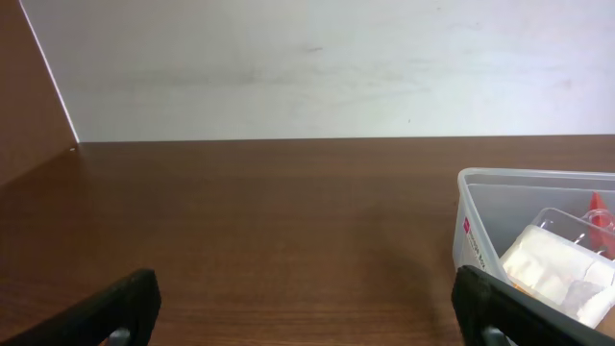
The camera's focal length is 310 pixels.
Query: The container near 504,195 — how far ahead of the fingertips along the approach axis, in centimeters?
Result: 18.7 centimeters
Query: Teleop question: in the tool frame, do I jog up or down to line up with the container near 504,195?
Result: down
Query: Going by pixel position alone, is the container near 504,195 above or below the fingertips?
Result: above
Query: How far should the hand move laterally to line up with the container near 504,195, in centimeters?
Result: right: 18.8 centimeters
